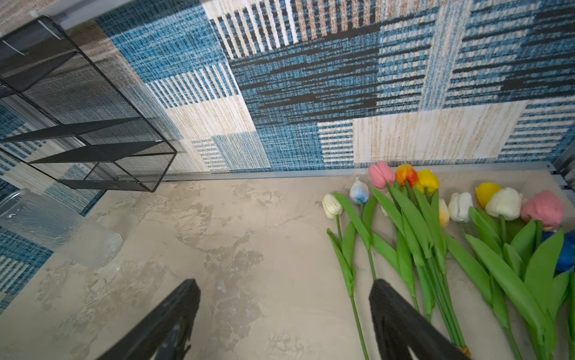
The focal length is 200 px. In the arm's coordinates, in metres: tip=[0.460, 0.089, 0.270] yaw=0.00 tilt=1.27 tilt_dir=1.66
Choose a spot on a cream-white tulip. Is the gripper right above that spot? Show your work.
Cream-white tulip: at (504, 204)
Where the gripper would land: (335, 357)
Error right in the picture ≈ 0.259 m
Error up in the picture ≈ 0.136 m
Picture right, in the arm's axes = (cos(yaw), sin(yaw)) = (cos(0.00), sin(0.00)) = (1.000, 0.000)
Picture up, in the arm's axes = (-sin(yaw), cos(yaw)) = (0.000, 1.000)
Move = error right × picture right + error up × picture up = 0.259 × (1.000, 0.000) + 0.136 × (0.000, 1.000) = (0.259, 0.136) m
New position = tip + move = (0.460, 0.089) + (0.259, 0.136) = (0.719, 0.225) m
Distance to move = √(0.259² + 0.136²) = 0.293 m
Lined up (within 0.02 m)? 0.293 ≥ 0.02, so no
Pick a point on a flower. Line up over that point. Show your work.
Flower: at (462, 201)
Where the gripper would land: (335, 357)
Error right in the picture ≈ 0.225 m
Error up in the picture ≈ 0.159 m
Picture right, in the arm's axes = (cos(yaw), sin(yaw)) = (cos(0.00), sin(0.00)) = (1.000, 0.000)
Picture up, in the arm's axes = (-sin(yaw), cos(yaw)) = (0.000, 1.000)
Move = error right × picture right + error up × picture up = 0.225 × (1.000, 0.000) + 0.159 × (0.000, 1.000) = (0.225, 0.159) m
New position = tip + move = (0.460, 0.089) + (0.225, 0.159) = (0.685, 0.248) m
Distance to move = √(0.225² + 0.159²) = 0.276 m
Already lined up (within 0.02 m)? 0.276 ≥ 0.02, so no
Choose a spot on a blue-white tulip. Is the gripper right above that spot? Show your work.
Blue-white tulip: at (360, 191)
Where the gripper would land: (335, 357)
Error right in the picture ≈ 0.089 m
Error up in the picture ≈ 0.213 m
Picture right, in the arm's axes = (cos(yaw), sin(yaw)) = (cos(0.00), sin(0.00)) = (1.000, 0.000)
Picture up, in the arm's axes = (-sin(yaw), cos(yaw)) = (0.000, 1.000)
Move = error right × picture right + error up × picture up = 0.089 × (1.000, 0.000) + 0.213 × (0.000, 1.000) = (0.089, 0.213) m
New position = tip + move = (0.460, 0.089) + (0.089, 0.213) = (0.549, 0.302) m
Distance to move = √(0.089² + 0.213²) = 0.231 m
Lined up (within 0.02 m)? 0.231 ≥ 0.02, so no
